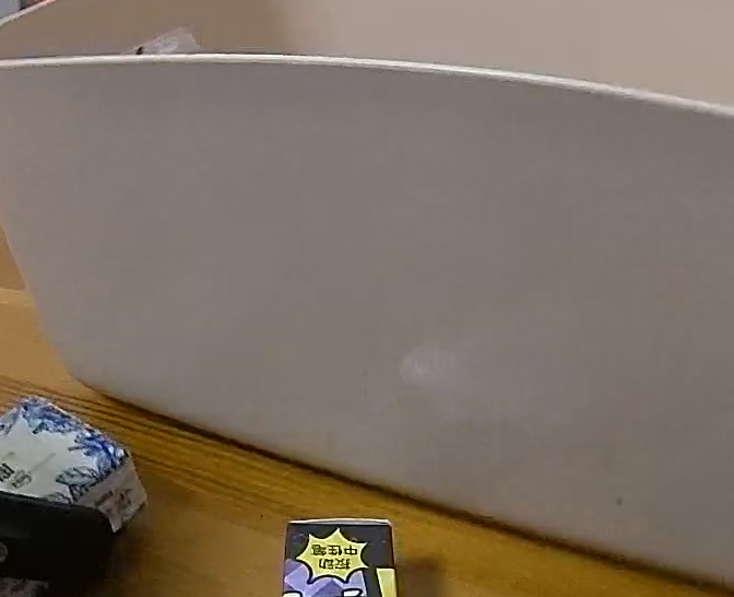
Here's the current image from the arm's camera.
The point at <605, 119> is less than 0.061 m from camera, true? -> nope
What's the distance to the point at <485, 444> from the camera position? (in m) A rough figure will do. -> 0.17 m
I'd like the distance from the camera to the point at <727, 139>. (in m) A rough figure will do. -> 0.11 m
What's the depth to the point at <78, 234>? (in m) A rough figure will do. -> 0.19 m
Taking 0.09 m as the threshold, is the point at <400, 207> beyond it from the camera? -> yep
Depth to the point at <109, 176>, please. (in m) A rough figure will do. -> 0.17 m
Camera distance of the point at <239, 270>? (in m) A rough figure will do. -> 0.17 m
